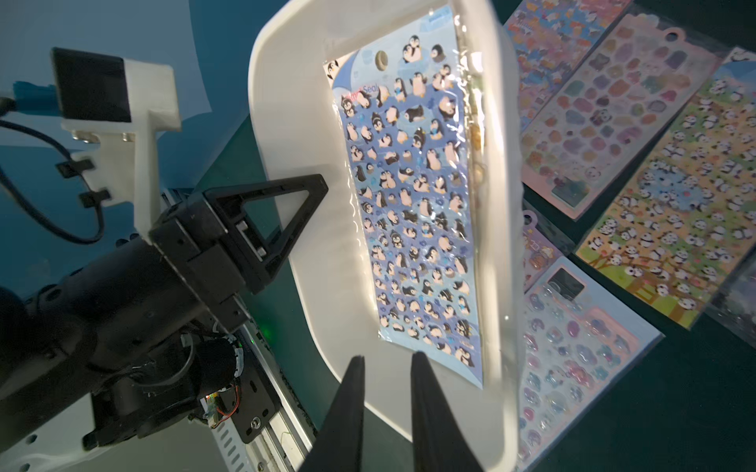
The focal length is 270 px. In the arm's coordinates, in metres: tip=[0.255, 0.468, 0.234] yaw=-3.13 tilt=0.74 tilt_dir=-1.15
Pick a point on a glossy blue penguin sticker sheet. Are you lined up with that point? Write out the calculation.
Glossy blue penguin sticker sheet: pixel (397, 92)
Where the gripper would land, going straight down: (435, 330)
Gap right in the picture ≈ -0.009 m
Gap up in the picture ≈ 0.138 m
Picture right, in the arm's axes = (cos(yaw), sin(yaw)) = (cos(-3.13), sin(-3.13)) = (-1.000, -0.012)
Picture up, in the arm's axes = (-sin(yaw), cos(yaw)) = (0.012, -1.000)
Move = gap right · picture right + gap up · picture up = -0.009 · (-1.000, -0.012) + 0.138 · (0.012, -1.000) = (0.011, -0.138) m
Goal = tip + move = (0.255, 0.468) + (0.011, -0.138) = (0.266, 0.330) m
Length of the move = √(0.011² + (-0.138)²) = 0.138 m
Lined up (within 0.02 m)? 0.138 ≥ 0.02, so no
